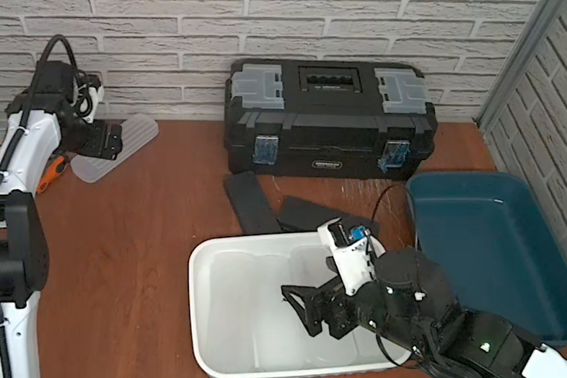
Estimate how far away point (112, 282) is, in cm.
97.2
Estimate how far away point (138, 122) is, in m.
1.203
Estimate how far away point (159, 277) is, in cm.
98.0
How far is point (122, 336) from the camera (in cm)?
90.4
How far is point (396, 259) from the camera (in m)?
0.574
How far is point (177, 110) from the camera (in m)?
1.262
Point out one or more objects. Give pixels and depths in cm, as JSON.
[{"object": "long black pencil case", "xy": [254, 216], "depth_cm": 104.3}, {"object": "black plastic toolbox", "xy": [296, 117], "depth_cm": 99.4}]
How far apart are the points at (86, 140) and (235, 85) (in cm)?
32.7
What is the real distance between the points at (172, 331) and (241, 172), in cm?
36.4
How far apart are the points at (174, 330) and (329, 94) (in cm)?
53.9
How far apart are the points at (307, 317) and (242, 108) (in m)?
0.476
